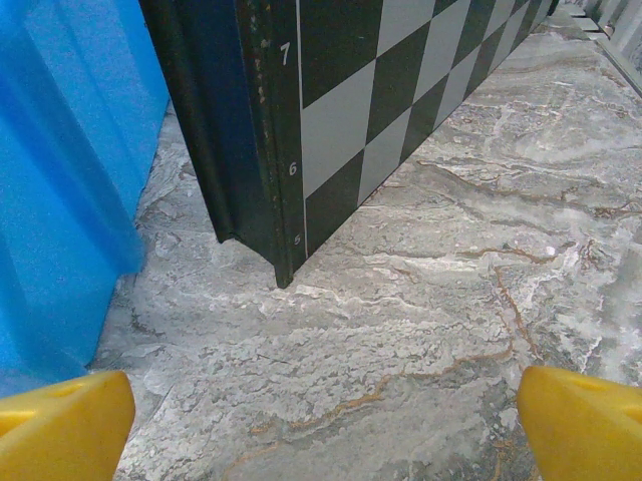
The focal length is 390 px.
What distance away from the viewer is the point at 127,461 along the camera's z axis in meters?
0.132

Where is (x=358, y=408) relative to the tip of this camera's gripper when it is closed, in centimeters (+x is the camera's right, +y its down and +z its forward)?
(1.2, 2.6, 5.0)

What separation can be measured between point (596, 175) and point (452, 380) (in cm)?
15.4

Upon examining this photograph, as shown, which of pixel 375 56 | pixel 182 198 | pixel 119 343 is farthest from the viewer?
pixel 182 198

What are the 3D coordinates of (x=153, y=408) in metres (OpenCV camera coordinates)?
(-0.062, 0.062, 0.143)

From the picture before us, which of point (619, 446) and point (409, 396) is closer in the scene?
point (619, 446)

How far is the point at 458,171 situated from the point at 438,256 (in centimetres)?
6.1

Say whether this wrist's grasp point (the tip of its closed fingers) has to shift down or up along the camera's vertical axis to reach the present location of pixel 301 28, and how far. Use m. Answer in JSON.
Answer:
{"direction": "up", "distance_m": 0.089}

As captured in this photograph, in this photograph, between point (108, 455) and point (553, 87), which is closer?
point (108, 455)

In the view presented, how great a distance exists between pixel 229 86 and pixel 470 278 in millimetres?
131

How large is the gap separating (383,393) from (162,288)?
10.4 centimetres

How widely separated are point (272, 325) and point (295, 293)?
0.018 meters

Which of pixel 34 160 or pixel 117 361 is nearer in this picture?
pixel 34 160

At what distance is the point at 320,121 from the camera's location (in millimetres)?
128

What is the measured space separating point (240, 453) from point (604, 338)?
15.1cm

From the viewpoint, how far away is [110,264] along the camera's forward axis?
16.2cm

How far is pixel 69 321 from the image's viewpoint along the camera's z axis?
0.441ft

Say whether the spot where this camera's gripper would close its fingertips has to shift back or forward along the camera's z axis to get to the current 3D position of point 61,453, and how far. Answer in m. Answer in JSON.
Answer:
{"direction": "back", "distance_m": 0.023}

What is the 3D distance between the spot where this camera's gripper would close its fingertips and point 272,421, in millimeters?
59

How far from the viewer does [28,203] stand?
11.0cm

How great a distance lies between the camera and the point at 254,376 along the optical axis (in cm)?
15.0

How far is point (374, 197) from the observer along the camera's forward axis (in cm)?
20.6

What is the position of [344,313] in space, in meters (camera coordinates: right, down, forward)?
(0.009, 0.031, 0.166)

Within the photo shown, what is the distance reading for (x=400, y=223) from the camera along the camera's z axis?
196mm

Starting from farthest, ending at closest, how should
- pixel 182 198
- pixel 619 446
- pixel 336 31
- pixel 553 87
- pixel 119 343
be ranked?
pixel 553 87 > pixel 182 198 > pixel 119 343 > pixel 336 31 > pixel 619 446

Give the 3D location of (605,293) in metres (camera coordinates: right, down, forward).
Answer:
(0.126, 0.023, 0.173)

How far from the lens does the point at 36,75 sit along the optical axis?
0.107 meters
